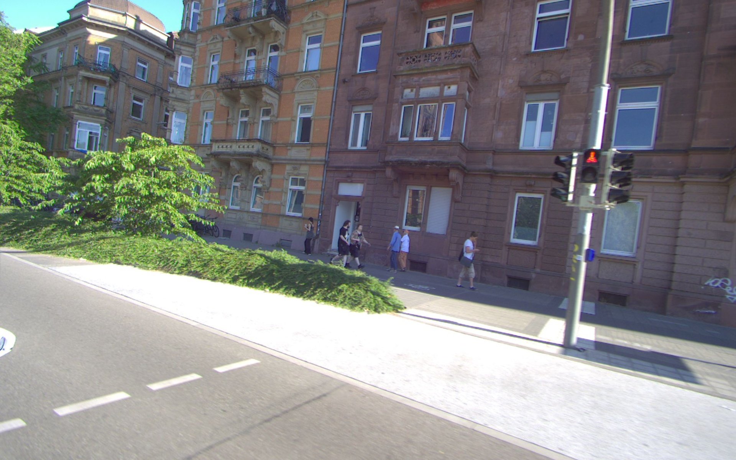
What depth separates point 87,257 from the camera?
9.61 meters

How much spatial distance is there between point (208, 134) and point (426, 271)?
17525mm

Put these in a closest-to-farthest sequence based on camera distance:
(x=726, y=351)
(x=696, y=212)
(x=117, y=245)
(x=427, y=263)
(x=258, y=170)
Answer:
(x=726, y=351)
(x=117, y=245)
(x=696, y=212)
(x=427, y=263)
(x=258, y=170)

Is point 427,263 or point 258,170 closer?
point 427,263

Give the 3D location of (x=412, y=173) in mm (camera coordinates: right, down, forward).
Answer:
(1846, -2761, 16264)

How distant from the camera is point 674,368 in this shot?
594cm

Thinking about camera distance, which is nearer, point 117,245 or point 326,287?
point 326,287

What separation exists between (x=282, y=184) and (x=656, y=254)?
16.5m

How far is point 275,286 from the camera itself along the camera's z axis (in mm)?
8333

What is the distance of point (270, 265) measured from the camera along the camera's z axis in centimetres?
864

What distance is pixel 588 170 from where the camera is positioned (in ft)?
19.8

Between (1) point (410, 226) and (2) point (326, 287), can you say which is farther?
(1) point (410, 226)

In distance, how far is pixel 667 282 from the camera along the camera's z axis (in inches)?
471

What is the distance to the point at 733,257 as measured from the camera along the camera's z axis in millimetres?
11077

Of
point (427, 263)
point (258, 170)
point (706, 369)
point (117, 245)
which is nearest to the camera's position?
point (706, 369)

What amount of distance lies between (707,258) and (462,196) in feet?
25.5

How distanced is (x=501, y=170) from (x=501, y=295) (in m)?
5.09

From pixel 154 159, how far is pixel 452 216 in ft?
34.8

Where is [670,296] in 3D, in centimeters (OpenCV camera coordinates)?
(929, 168, 1169)

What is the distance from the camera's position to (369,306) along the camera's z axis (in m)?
7.49

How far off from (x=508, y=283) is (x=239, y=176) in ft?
54.3

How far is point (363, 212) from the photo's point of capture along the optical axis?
17.8 meters

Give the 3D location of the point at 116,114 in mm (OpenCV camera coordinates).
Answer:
(-22387, -10703, 33486)
